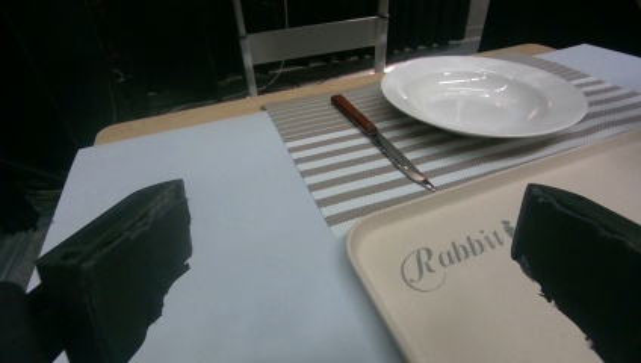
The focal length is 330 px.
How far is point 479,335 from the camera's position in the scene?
18.6cm

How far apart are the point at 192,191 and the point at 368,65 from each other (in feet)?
7.03

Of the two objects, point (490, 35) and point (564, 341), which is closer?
point (564, 341)

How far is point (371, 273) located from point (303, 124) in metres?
0.22

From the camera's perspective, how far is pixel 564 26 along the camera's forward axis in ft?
3.78

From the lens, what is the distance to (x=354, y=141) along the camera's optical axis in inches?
14.10

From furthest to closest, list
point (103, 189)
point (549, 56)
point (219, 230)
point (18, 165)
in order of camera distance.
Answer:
point (18, 165) → point (549, 56) → point (103, 189) → point (219, 230)

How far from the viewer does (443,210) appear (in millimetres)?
263

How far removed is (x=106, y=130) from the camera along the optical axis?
0.45 metres

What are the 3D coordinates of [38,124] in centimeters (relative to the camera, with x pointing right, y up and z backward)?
(-96.1, 19.5, -111.0)

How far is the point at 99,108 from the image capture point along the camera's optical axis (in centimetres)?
121.9

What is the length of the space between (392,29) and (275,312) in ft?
8.05

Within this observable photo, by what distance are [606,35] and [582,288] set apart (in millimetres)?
1338

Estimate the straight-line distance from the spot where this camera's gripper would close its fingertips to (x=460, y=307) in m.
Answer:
0.13

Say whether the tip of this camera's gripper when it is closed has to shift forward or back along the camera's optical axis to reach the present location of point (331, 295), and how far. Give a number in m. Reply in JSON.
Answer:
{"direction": "forward", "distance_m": 0.101}

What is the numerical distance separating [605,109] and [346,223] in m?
0.36

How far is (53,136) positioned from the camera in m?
1.14

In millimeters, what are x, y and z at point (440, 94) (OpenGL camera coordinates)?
(153, 111, -417)

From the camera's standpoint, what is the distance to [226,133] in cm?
38.4

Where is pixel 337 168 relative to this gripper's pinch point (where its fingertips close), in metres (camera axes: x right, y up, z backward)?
(0.007, 0.020, -0.207)

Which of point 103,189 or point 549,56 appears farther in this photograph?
point 549,56

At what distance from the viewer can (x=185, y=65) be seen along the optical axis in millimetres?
1636

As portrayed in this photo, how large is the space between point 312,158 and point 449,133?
154mm

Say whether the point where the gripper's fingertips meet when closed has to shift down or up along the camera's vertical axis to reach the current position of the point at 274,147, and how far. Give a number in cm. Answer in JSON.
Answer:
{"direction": "up", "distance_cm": 4.5}

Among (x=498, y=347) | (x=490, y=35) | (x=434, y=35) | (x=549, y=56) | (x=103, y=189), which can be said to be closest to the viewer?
(x=498, y=347)

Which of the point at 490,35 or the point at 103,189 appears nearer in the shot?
the point at 103,189

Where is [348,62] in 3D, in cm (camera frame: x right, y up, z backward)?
(19.5, 83.9, -230.9)
